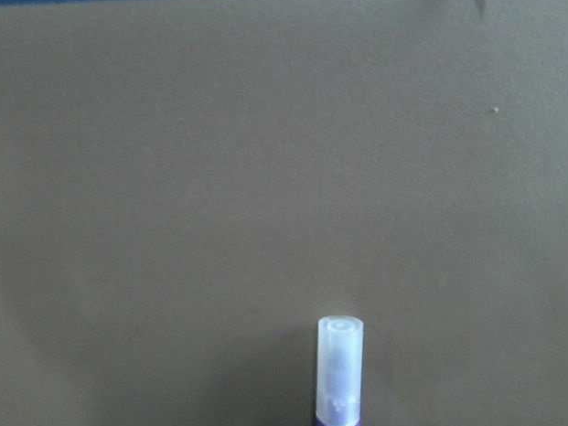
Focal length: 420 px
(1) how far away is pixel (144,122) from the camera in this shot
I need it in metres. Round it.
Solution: 0.14
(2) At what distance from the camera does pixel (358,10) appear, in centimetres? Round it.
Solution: 14
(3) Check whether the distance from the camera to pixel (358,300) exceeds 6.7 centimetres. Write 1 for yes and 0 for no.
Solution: 1
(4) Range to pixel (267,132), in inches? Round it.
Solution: 6
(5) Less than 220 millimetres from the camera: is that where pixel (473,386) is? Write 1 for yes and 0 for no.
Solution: 1
